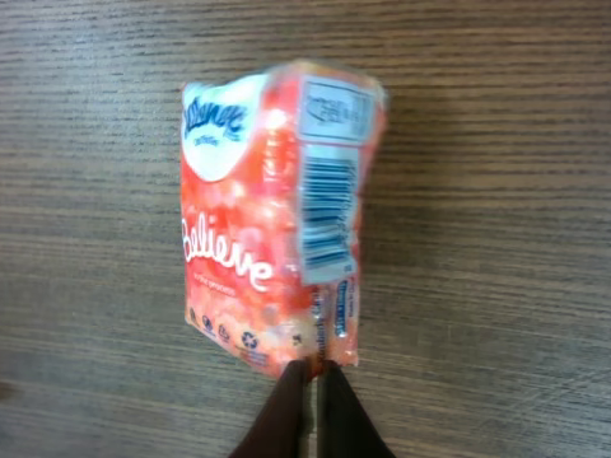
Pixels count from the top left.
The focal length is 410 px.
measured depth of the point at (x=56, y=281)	162 mm
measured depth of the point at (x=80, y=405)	172 mm
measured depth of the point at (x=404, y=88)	123 mm
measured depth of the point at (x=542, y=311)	127 mm
